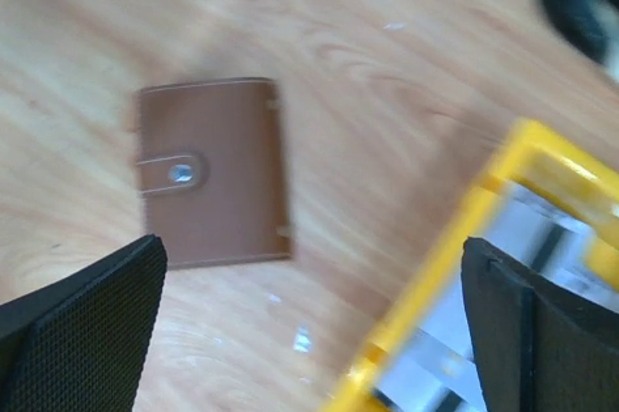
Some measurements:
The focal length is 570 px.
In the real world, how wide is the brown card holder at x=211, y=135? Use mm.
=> 80 mm
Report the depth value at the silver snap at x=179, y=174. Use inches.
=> 12.1 in
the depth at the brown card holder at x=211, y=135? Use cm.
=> 31.2 cm
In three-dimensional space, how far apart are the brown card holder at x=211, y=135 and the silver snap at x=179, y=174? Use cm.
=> 2.7 cm
